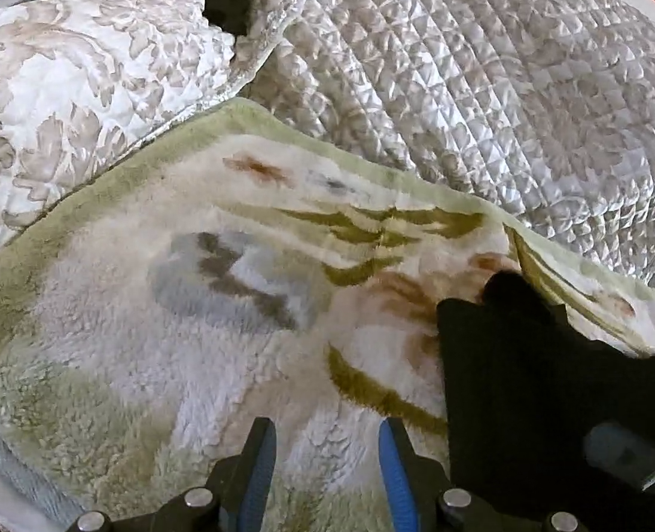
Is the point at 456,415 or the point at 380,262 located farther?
the point at 380,262

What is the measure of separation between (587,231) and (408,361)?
51.7 centimetres

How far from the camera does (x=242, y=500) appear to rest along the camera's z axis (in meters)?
0.068

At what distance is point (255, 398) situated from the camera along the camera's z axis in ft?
0.493

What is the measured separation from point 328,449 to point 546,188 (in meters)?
0.530

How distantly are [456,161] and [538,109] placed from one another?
0.169m

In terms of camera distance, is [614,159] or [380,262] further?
[614,159]

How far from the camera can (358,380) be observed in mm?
183

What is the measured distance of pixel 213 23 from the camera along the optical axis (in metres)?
0.407

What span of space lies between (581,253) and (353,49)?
48.3 centimetres

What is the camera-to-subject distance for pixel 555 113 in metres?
0.457

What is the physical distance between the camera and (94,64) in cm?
22.0

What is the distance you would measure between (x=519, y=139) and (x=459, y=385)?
17.82 inches

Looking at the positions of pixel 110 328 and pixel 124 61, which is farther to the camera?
pixel 124 61

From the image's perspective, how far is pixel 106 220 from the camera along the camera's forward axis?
211 mm

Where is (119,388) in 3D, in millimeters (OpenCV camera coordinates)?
(-90, 49, 134)

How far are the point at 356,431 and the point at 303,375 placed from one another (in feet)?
0.124

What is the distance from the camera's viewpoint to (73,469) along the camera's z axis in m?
0.099

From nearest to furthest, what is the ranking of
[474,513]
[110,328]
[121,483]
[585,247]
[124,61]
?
[474,513] → [121,483] → [110,328] → [124,61] → [585,247]

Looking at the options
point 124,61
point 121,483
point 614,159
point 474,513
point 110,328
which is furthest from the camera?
point 614,159

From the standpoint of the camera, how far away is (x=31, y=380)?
0.119 meters

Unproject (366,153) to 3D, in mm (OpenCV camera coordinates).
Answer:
(55, -163, 511)

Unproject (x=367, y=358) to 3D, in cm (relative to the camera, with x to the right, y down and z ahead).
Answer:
(2.3, 5.2, 20.0)
